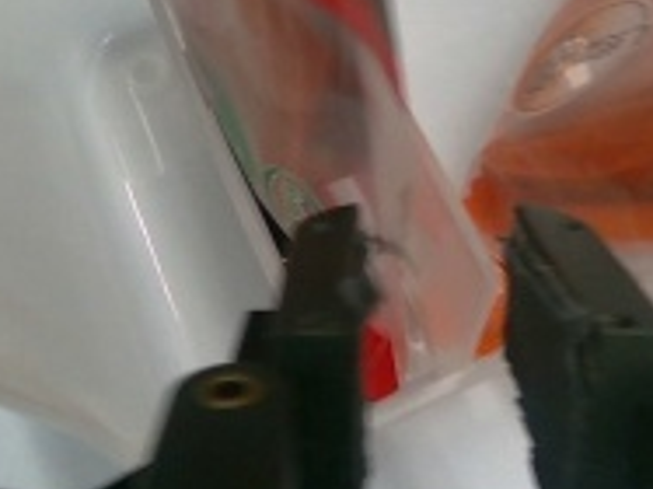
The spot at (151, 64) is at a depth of 20.8 cm.
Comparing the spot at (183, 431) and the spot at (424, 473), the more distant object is the spot at (424, 473).
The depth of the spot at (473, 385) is 16.9 cm.
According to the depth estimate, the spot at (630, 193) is 13.5 cm from the camera.
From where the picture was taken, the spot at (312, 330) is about 8.0 cm away.
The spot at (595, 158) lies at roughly 14.1 cm from the camera.
